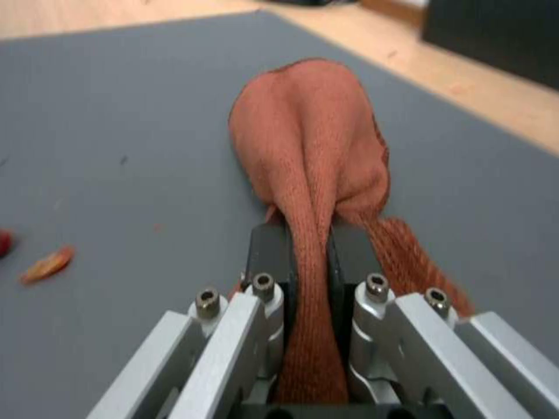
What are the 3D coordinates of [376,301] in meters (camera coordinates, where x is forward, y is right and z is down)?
(0.081, 0.028, 0.019)

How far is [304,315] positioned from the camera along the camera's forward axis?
9.3 cm

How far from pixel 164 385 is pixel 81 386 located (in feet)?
0.210

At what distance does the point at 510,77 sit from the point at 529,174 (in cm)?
20.5

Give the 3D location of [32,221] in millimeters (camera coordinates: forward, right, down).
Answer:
(150, -132, 3)

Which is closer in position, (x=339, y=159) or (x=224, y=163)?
(x=339, y=159)

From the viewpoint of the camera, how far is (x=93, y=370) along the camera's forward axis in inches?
4.21

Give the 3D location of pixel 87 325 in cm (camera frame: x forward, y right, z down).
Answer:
(11.8, -8.1, 3.5)

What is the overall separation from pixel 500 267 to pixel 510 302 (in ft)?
0.067

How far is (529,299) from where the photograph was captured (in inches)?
5.76

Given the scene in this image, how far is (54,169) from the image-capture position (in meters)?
0.179

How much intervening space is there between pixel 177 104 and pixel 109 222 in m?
0.117

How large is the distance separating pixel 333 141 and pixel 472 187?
14.1cm

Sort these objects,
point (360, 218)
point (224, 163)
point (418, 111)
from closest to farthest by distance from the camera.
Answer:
point (360, 218) → point (224, 163) → point (418, 111)

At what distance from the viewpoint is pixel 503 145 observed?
10.04 inches

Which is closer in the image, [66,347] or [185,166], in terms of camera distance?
[66,347]

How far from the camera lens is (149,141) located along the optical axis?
8.12 inches

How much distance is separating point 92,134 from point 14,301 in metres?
0.113

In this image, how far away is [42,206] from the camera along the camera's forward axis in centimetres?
15.7

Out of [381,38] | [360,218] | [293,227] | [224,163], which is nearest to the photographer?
[293,227]

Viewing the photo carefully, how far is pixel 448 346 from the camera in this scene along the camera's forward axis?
0.061 meters

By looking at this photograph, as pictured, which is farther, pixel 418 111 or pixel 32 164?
pixel 418 111

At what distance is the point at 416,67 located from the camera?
370mm
